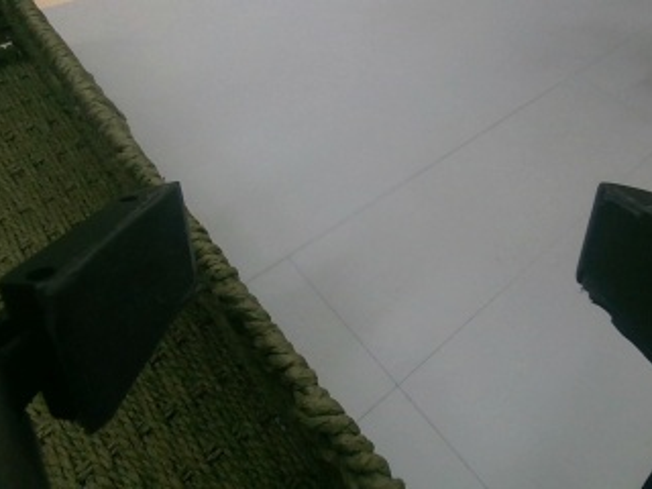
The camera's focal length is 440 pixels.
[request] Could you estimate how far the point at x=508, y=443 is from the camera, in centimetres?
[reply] About 20.3 centimetres.
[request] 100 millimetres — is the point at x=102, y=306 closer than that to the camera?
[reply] yep
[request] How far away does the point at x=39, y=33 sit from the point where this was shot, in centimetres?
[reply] Around 15.8 centimetres.
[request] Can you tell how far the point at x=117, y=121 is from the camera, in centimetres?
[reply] Around 13.8 centimetres.
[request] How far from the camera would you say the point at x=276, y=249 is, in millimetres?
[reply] The camera is 252 millimetres from the point at x=276, y=249.
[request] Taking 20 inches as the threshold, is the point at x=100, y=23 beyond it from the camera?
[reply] nope
